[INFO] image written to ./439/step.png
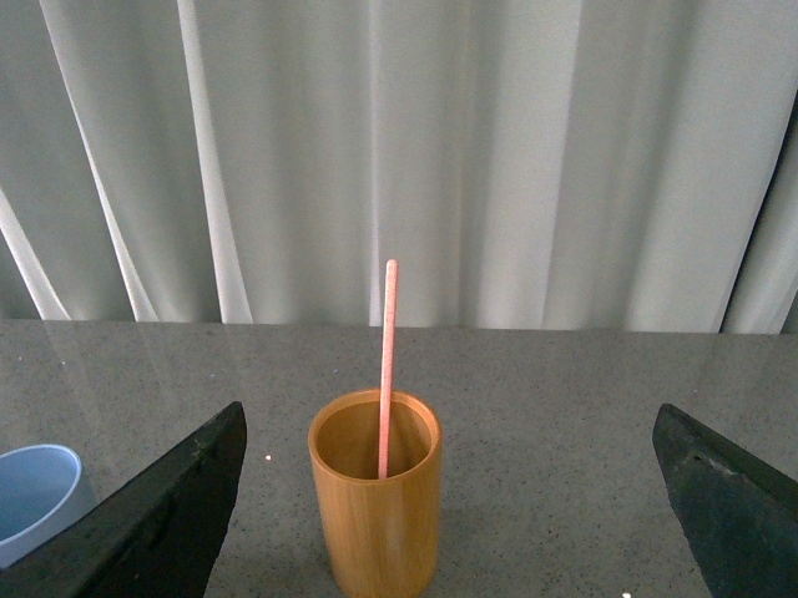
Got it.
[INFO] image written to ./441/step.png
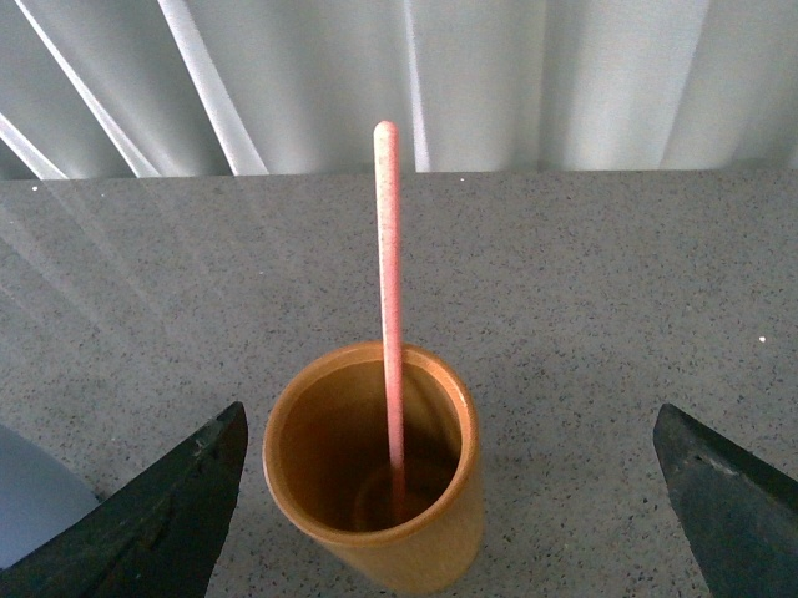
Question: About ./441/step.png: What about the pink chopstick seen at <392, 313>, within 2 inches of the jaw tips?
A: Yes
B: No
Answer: B

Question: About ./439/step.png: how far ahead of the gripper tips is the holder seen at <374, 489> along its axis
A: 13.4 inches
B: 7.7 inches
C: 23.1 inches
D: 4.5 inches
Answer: D

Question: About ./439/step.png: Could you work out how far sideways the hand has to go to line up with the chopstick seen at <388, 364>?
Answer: Left: 0.6 inches.

